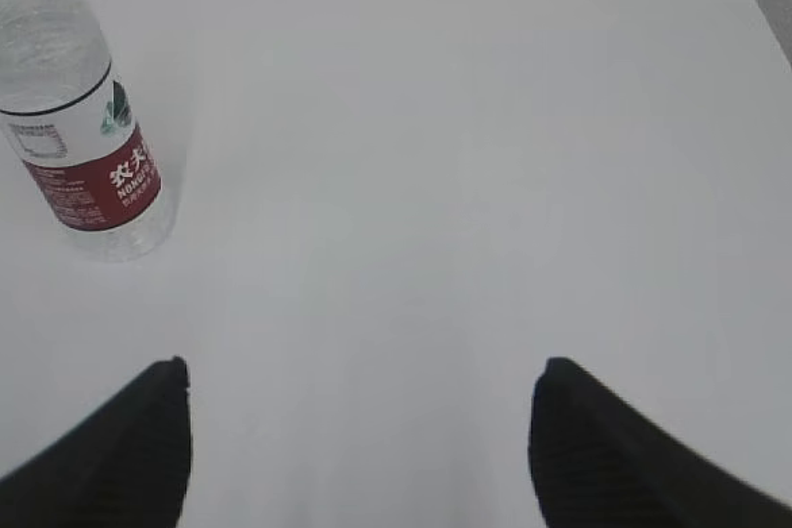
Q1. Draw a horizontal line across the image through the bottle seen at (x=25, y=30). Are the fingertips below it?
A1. Yes.

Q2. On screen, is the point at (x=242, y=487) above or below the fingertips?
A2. Below.

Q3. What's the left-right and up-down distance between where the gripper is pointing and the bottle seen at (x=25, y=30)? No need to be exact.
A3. Left 14 cm, up 4 cm.

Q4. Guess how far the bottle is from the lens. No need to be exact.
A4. Approximately 28 cm.

